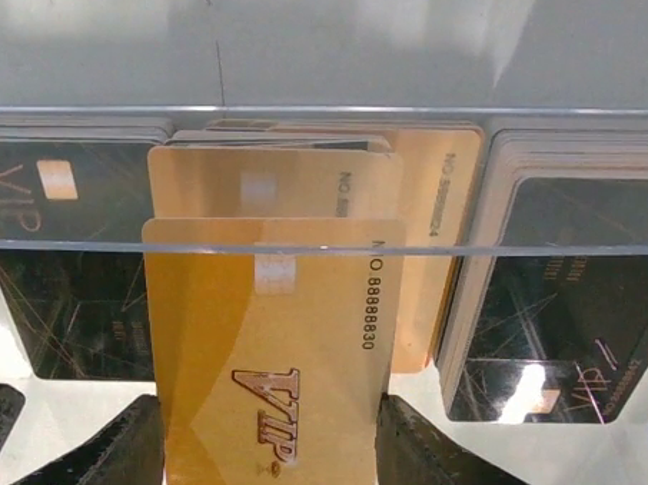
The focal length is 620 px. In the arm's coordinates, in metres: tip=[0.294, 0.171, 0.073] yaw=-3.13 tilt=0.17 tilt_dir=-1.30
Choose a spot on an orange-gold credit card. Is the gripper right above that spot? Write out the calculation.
Orange-gold credit card: pixel (271, 322)
Where the gripper would land: (271, 406)
Gap right in the image ≈ 0.000 m
Gap up in the image ≈ 0.027 m
Image right, in the arm's axes = (cos(yaw), sin(yaw)) = (cos(-3.13), sin(-3.13)) = (-1.000, -0.012)
Image up, in the arm's axes = (-sin(yaw), cos(yaw)) = (0.012, -1.000)
Move = gap right · image right + gap up · image up = 0.000 · (-1.000, -0.012) + 0.027 · (0.012, -1.000) = (0.000, -0.027) m
Target = tip + move = (0.294, 0.171) + (0.000, -0.027) = (0.294, 0.144) m
Distance to move = √(0.000² + (-0.027)²) = 0.027 m
Lined up (within 0.02 m)? 0.027 ≥ 0.02, so no
